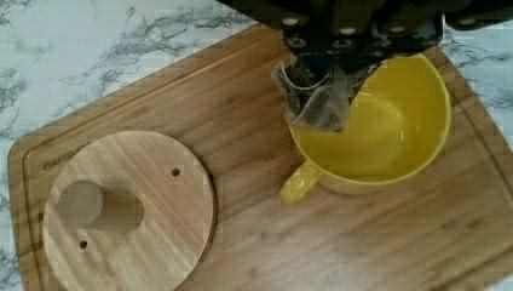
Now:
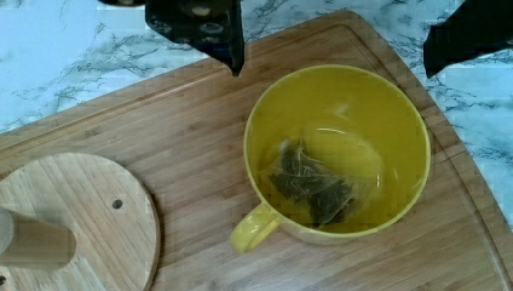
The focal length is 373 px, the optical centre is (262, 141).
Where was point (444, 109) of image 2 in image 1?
[458, 65]
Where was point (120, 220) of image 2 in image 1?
[180, 185]
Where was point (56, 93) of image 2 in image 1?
[99, 78]
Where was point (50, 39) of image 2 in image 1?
[85, 27]
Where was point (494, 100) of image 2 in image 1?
[504, 52]
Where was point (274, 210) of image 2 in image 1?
[318, 167]
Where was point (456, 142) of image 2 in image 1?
[470, 95]
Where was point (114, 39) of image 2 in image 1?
[145, 22]
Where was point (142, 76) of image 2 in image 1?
[176, 56]
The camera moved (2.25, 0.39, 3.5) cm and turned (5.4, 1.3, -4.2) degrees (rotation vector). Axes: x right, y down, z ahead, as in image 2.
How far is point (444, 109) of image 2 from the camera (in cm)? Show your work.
In image 1: (458, 65)
Lens distortion: small
With the camera's turn undone = (458, 65) rotated by (-5.4, -1.3, 4.2) degrees = (449, 115)
Parallax in y = 115 − 109 = 6 px, too small to triangulate
Depth by eye ≈ 32.7 cm
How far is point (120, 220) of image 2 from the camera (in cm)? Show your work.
In image 1: (180, 185)
Lens distortion: small
With the camera's turn undone = (180, 185) rotated by (-5.4, -1.3, 4.2) degrees = (165, 215)
Parallax in x = 165 − 120 = 45 px
Pixels from centre = 165 − 262 = -97 px
Depth = (focal length × move right − pixels from centre × move ahead) / parallax = (373 × 2.25 − (-97) × 3.5) / 45 = (839.25 − (-339.5)) / 45 = 1178.75 / 45 = 26.2 cm
